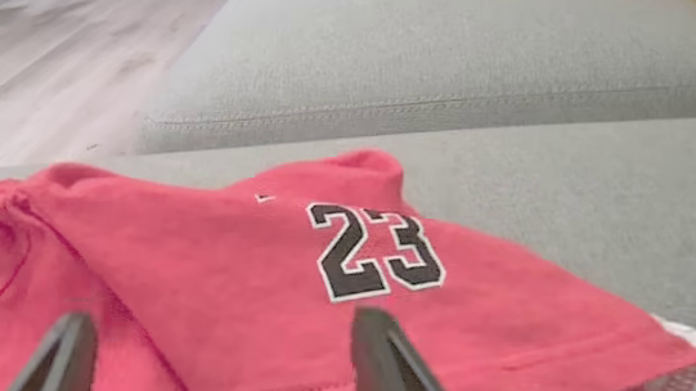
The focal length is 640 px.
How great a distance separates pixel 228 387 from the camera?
14.5 cm

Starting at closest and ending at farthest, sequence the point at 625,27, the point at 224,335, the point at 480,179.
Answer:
the point at 224,335
the point at 480,179
the point at 625,27

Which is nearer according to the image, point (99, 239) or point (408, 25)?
point (99, 239)

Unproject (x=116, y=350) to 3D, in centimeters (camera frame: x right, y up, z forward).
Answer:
(-5.7, -3.8, 14.8)

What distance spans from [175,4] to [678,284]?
9.027ft

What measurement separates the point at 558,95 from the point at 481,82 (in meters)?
0.059

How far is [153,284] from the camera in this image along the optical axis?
0.497 feet

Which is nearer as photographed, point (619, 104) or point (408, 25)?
point (619, 104)

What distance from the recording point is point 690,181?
1.039 feet

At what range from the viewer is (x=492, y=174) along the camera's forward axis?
0.333 meters

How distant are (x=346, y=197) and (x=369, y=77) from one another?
39.9cm

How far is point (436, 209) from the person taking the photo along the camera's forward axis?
29.6 cm

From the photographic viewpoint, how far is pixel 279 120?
568 millimetres

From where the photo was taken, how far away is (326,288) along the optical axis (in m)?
0.166

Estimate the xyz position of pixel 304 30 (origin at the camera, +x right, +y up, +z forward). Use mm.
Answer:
(-47, 166, 674)

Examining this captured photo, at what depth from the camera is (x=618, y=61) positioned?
565 mm

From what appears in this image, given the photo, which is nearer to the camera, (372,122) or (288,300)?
(288,300)

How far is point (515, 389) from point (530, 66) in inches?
17.77

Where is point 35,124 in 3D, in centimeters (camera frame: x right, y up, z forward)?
(-83.1, 20.1, 161.3)

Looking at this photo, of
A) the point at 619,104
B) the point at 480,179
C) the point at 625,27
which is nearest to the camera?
the point at 480,179

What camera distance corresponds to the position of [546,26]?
61.7 centimetres

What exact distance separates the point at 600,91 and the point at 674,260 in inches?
12.56

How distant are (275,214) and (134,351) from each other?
0.053 meters
